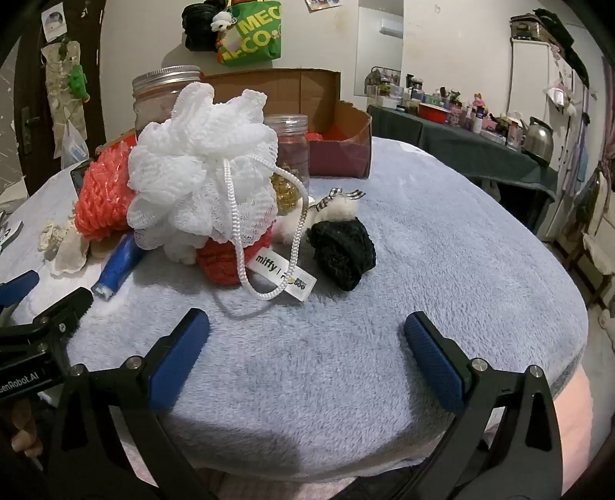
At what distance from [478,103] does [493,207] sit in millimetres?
1594

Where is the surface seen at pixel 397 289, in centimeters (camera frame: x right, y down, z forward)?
(4.9, 2.3, 11.8)

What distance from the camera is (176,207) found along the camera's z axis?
0.308 feet

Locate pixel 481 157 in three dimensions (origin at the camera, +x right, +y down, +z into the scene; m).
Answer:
(0.748, -0.374, 0.759)

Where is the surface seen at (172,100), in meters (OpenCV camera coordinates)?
(-0.097, -0.106, 0.129)

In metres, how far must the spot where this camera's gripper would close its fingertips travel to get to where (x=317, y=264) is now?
0.03

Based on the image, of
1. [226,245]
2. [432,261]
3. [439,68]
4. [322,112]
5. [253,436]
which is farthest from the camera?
[439,68]

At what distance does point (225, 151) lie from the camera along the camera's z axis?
9.3 centimetres

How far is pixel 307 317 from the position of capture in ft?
0.34

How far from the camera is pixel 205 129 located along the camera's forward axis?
0.09 meters

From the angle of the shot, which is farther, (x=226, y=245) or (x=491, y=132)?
(x=491, y=132)

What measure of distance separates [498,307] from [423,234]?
79 millimetres

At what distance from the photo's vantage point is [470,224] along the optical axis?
0.18 metres

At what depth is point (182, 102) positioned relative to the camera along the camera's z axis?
0.293 feet

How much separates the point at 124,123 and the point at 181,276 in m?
1.78

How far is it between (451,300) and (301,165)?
14.1cm

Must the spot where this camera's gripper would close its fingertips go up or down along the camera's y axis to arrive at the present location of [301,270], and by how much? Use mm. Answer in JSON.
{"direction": "up", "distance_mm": 24}

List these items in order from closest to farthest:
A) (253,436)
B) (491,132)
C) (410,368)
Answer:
(253,436)
(410,368)
(491,132)

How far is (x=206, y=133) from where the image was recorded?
0.294ft

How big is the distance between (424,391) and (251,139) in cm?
13.1

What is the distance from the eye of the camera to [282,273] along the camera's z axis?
115 mm

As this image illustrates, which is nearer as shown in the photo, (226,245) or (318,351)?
(318,351)

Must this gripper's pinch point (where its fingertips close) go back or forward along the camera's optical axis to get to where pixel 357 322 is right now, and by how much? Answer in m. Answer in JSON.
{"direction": "back", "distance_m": 0.028}

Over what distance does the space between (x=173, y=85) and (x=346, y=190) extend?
177mm

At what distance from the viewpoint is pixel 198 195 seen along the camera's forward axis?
93 mm

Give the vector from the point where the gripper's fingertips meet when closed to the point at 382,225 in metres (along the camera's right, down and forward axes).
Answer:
(0.055, -0.051, 0.039)
